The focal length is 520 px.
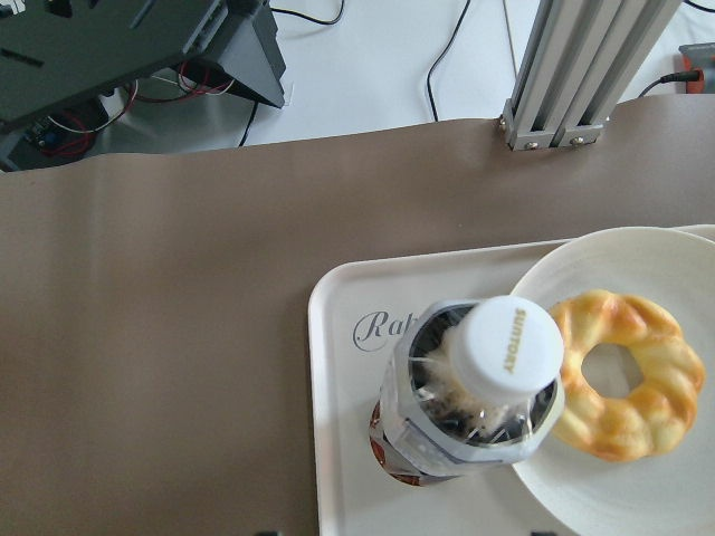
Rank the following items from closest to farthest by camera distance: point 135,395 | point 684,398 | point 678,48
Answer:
1. point 684,398
2. point 135,395
3. point 678,48

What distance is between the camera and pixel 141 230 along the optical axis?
1.326ft

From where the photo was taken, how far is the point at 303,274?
383mm

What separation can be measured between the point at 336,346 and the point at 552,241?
17.1 cm

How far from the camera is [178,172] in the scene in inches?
16.24

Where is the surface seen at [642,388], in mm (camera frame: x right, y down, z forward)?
(181, 78, 329)

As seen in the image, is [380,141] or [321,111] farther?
[321,111]

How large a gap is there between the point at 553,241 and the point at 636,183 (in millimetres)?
76

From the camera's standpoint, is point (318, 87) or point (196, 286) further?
point (318, 87)

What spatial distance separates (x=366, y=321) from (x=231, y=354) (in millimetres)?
100

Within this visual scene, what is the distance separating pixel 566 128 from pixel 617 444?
0.708 feet

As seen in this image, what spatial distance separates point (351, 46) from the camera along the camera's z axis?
1.796ft

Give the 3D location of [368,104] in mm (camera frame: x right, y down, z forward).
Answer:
(10, -169, 537)

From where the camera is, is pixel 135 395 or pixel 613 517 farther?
pixel 135 395

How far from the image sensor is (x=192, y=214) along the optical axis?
404 mm

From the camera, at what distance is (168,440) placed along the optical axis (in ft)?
1.19

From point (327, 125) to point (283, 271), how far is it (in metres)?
0.21

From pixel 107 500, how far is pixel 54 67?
0.34 meters

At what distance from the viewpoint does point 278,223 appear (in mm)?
394

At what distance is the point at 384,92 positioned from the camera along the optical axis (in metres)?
0.54

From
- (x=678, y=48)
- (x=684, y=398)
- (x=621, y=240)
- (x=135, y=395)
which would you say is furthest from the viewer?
(x=678, y=48)

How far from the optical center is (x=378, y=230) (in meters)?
0.39

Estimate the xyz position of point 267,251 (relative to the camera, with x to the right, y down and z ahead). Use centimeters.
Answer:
(-6.9, -1.1, 38.9)
